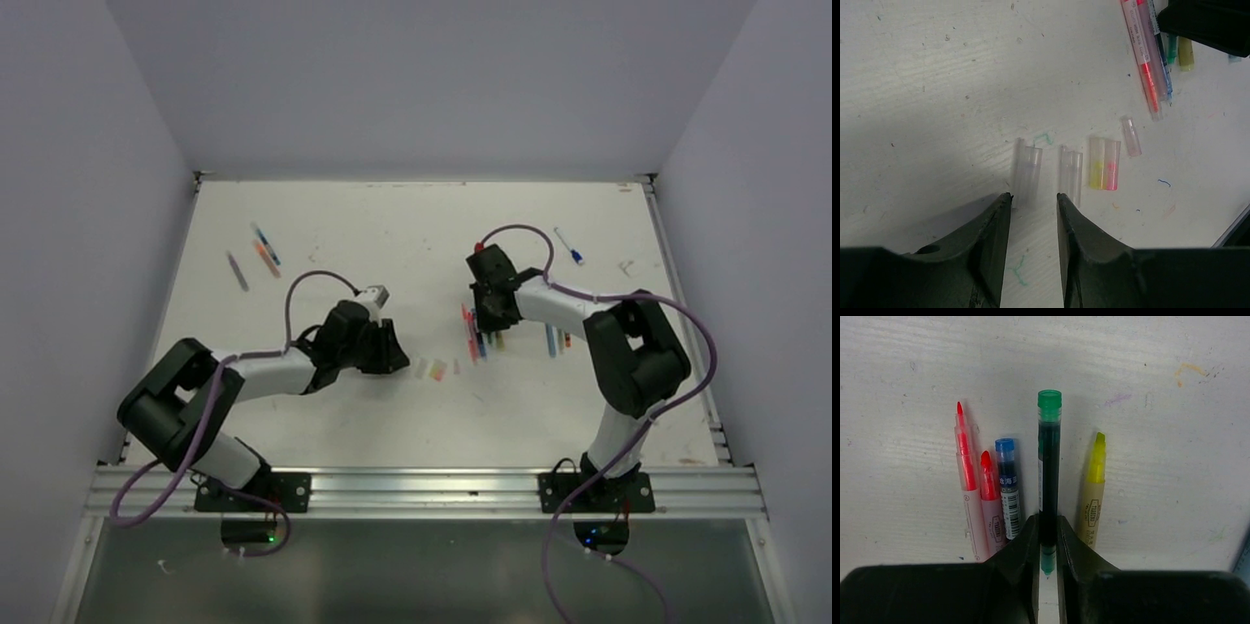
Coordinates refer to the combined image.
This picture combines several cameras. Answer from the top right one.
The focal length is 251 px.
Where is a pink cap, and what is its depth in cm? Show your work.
Location: (1112, 165)
Edges: (1109, 190), (1113, 140)
Span in the image = √((1113 − 1109)² + (190 − 140)²) = 50 px
True span ≈ 4.0 cm
Depth = focal length × true span / span in the image = 251 × 4.0 / 50 = 20.1 cm
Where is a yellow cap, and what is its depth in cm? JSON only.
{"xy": [1097, 164], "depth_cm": 19.4}
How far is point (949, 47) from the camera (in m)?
0.13
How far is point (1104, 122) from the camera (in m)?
0.19
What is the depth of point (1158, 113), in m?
0.22
